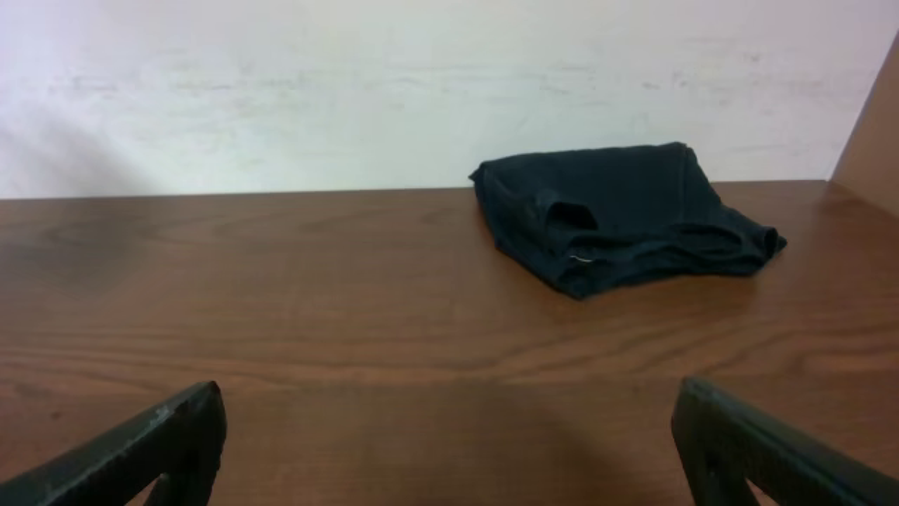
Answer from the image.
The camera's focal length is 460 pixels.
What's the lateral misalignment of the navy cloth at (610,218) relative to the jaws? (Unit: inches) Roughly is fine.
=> Best guess: 7 inches right.
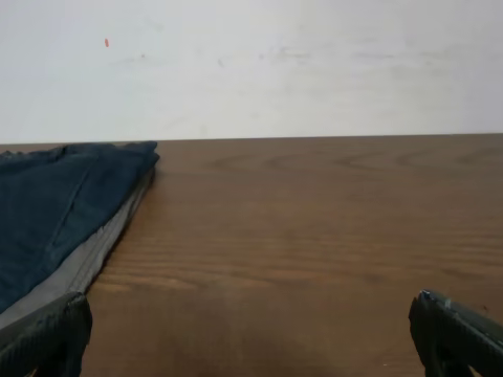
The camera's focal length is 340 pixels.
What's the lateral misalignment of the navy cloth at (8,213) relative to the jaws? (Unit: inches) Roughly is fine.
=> Best guess: 9 inches left.
